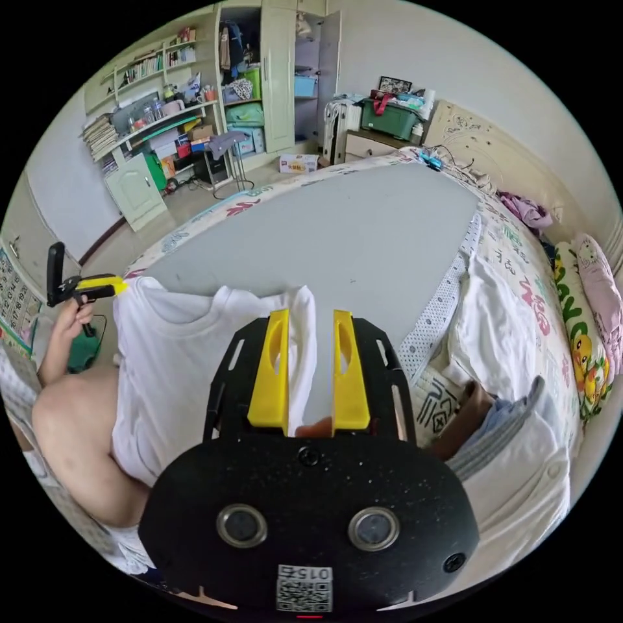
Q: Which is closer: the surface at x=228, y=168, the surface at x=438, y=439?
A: the surface at x=438, y=439
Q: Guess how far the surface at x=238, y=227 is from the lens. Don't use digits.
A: fifteen inches
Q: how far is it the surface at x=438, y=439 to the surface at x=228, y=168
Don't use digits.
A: ninety-six inches
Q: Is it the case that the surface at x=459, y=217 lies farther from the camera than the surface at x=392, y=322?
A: yes
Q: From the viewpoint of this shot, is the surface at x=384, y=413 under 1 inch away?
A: no
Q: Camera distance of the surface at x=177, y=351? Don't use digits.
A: ten inches
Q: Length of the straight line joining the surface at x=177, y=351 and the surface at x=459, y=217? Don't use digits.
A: thirty-six inches
